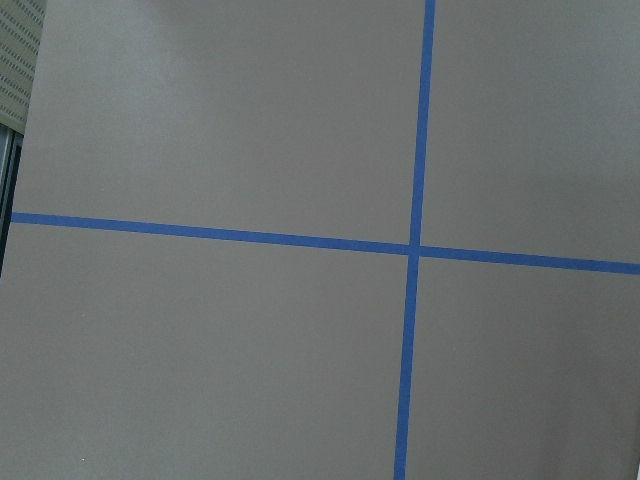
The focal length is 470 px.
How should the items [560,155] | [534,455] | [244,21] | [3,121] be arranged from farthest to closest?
[3,121] > [244,21] > [560,155] > [534,455]

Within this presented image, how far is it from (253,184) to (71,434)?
0.287 meters

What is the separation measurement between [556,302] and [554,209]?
86 millimetres

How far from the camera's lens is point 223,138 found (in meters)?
0.455

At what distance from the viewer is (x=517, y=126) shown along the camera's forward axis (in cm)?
44.3

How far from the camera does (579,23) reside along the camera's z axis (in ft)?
1.487

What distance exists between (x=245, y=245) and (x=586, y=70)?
1.210 ft

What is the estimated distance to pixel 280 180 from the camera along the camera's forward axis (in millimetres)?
448

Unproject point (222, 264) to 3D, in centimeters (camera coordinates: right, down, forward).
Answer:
(-9.3, 2.1, 44.1)

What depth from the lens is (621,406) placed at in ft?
1.342

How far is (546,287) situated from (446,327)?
98mm

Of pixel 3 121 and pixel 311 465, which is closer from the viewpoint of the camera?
pixel 311 465

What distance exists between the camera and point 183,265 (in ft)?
1.451

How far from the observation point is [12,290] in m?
0.447

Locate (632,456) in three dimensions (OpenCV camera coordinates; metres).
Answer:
(0.273, 0.187, 0.404)

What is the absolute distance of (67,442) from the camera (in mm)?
428

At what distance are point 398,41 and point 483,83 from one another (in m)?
0.093

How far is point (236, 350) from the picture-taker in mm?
431

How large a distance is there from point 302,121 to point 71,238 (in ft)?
0.823

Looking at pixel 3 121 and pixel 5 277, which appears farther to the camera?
pixel 3 121

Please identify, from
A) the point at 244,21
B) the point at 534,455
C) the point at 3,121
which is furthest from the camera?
the point at 3,121

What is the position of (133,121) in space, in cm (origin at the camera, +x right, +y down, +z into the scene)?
(-18.5, -12.0, 46.1)

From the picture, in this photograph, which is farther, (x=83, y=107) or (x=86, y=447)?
(x=83, y=107)
